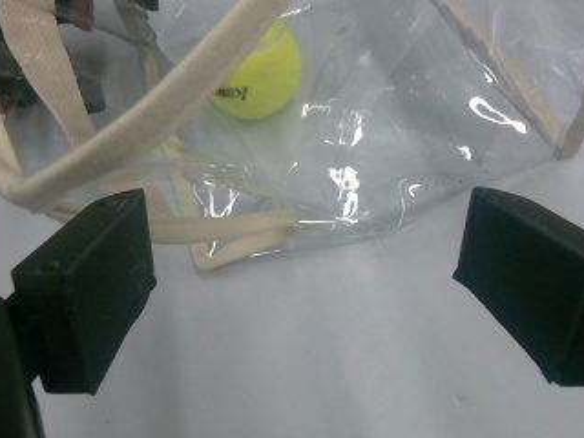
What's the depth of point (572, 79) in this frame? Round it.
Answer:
28 centimetres
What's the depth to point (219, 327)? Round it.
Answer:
22 centimetres
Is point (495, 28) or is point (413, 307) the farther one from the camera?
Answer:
point (495, 28)
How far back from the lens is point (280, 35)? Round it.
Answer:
24 centimetres
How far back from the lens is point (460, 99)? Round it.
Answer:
28 centimetres
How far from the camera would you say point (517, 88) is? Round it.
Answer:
28 centimetres
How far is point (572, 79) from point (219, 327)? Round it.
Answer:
29 centimetres
